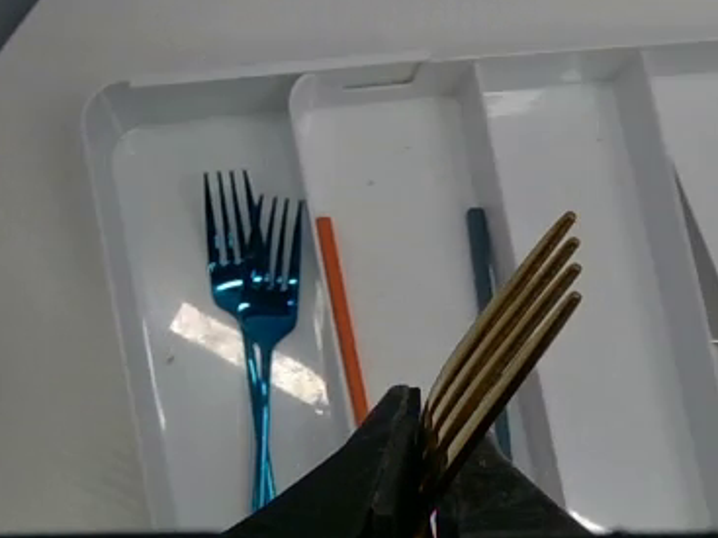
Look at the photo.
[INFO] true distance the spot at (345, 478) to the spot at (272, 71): 0.232 metres
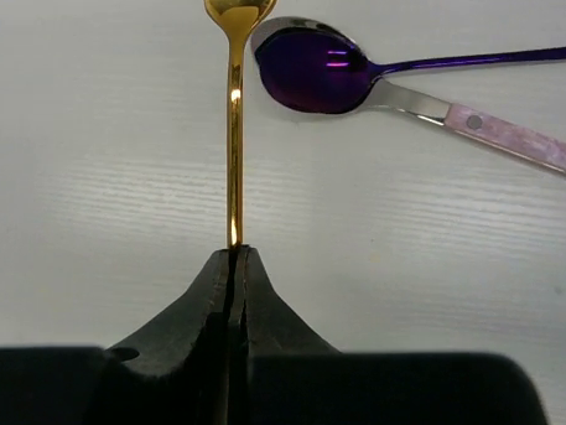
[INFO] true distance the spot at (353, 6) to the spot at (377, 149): 0.074 metres
